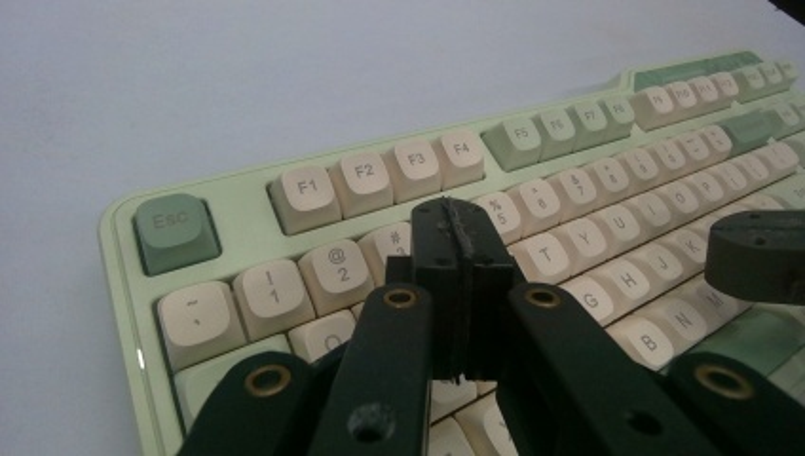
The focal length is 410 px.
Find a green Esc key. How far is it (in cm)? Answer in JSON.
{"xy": [175, 228], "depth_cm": 10.7}
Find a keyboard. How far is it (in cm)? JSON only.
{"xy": [604, 173], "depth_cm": 15.9}
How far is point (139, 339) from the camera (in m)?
0.101
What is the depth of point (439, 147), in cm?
14.4
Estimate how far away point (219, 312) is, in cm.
10.1
